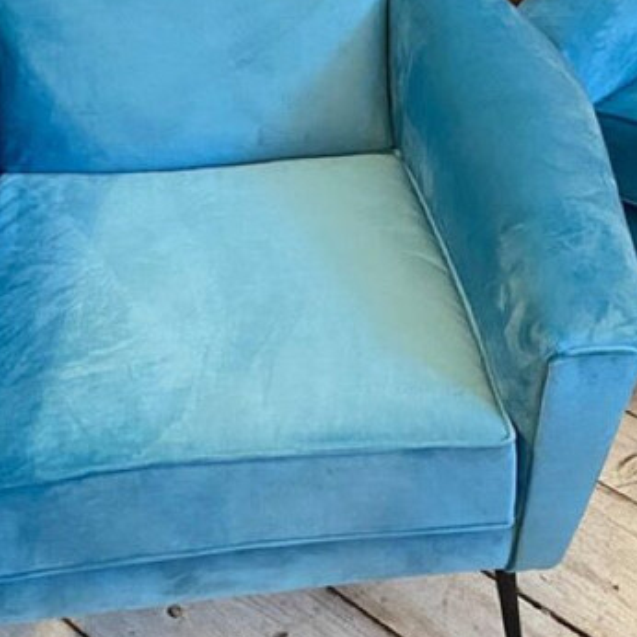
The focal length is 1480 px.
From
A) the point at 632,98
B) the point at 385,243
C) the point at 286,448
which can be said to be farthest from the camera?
the point at 632,98

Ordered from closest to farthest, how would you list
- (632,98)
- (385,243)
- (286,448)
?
1. (286,448)
2. (385,243)
3. (632,98)

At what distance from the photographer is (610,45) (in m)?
1.67

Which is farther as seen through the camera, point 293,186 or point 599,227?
point 293,186

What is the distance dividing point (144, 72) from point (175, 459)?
0.53 metres

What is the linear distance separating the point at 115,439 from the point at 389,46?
61 centimetres

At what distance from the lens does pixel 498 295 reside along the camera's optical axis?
4.08 feet

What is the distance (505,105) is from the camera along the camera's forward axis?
135 cm

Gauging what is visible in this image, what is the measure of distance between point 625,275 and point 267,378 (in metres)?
0.31

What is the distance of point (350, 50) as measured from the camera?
1593mm

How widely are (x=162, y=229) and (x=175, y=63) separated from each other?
213 millimetres

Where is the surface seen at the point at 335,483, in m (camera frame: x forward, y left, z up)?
(1.22, -0.01, -0.13)

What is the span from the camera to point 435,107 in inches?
56.8

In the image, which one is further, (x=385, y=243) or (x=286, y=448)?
(x=385, y=243)

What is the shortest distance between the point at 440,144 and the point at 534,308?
0.94 ft

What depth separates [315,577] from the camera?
1.32m

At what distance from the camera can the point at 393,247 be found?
4.65ft

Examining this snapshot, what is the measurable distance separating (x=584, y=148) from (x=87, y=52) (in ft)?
1.82

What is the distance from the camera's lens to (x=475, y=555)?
1317 mm

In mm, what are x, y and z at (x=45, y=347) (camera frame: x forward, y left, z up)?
(1301, 240, -25)

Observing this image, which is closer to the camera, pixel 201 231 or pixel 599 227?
pixel 599 227

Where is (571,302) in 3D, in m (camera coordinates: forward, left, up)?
(1.17, -0.20, 0.01)

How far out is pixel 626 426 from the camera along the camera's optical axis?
1.84 metres
